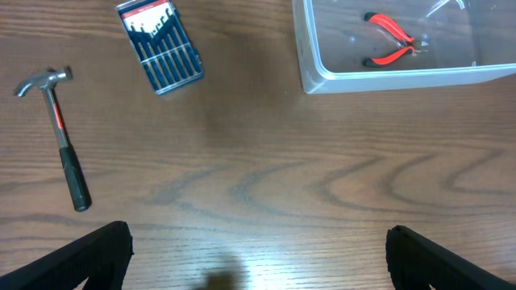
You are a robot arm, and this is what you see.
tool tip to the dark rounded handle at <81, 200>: 0.311 meters
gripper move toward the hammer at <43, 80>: Left by 0.275 meters, up by 0.002 meters, forward by 0.261 meters
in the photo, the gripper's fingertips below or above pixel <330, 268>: Above
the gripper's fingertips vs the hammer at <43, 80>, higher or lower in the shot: Lower
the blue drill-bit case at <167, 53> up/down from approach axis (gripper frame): Up by 0.029 meters
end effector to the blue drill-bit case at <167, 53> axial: 0.293 meters
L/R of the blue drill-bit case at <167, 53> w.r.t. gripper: Left
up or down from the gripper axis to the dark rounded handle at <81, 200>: Down
